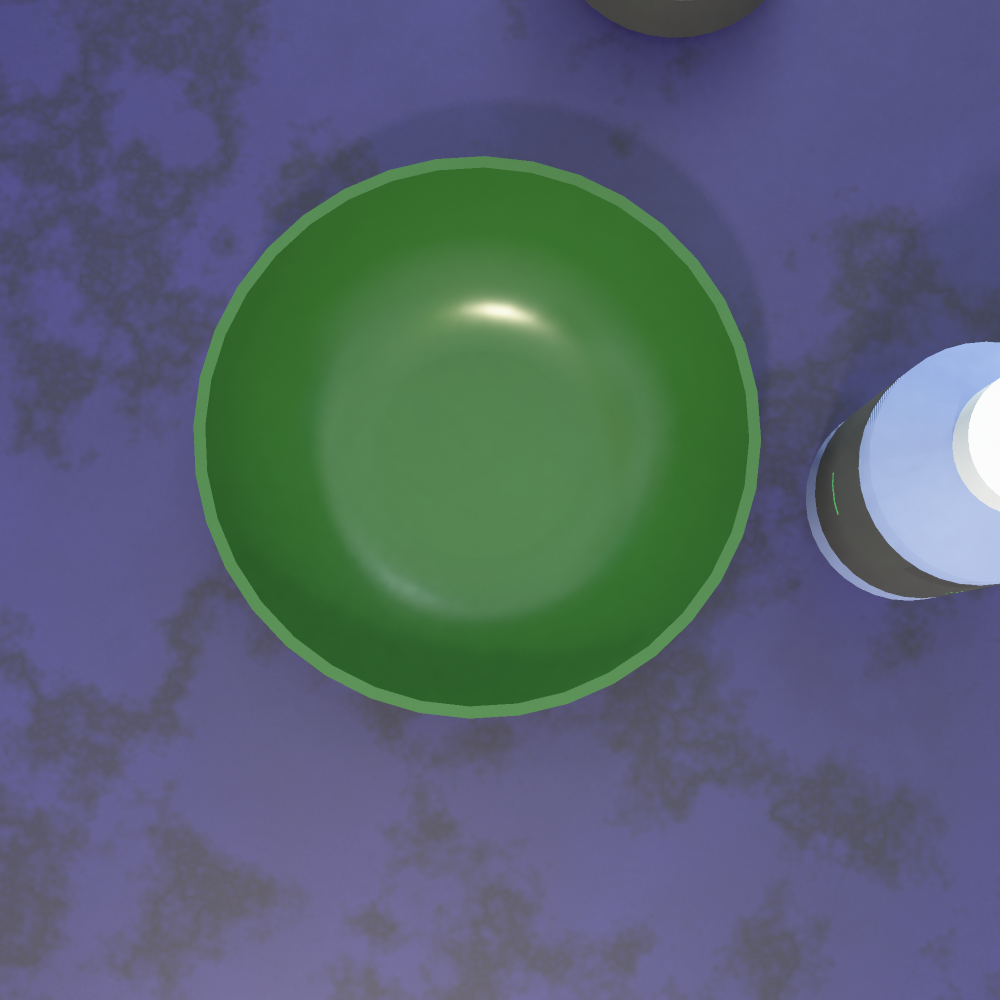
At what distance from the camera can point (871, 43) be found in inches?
19.80

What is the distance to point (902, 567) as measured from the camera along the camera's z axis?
0.424 metres

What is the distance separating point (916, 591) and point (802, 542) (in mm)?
45

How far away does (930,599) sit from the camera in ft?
1.595

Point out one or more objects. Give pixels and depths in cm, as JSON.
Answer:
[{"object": "bowl", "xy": [477, 437], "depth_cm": 48.7}]

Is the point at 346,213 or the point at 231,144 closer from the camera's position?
the point at 346,213

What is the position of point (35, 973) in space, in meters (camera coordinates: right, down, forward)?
(-0.125, 0.128, 0.476)

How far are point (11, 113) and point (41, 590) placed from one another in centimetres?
13.6

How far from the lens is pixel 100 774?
481 mm

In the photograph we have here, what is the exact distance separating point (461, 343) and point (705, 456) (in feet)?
0.250

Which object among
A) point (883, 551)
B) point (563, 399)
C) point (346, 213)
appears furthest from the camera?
point (563, 399)

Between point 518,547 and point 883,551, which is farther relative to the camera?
point 518,547

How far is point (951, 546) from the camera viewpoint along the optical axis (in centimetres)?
39.5

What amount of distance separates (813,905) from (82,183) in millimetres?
285

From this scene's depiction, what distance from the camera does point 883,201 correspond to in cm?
49.8

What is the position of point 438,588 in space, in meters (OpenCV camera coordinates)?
(-0.017, 0.024, 0.482)

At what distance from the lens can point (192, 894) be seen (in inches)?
18.82

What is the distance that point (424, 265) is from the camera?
48.1 centimetres
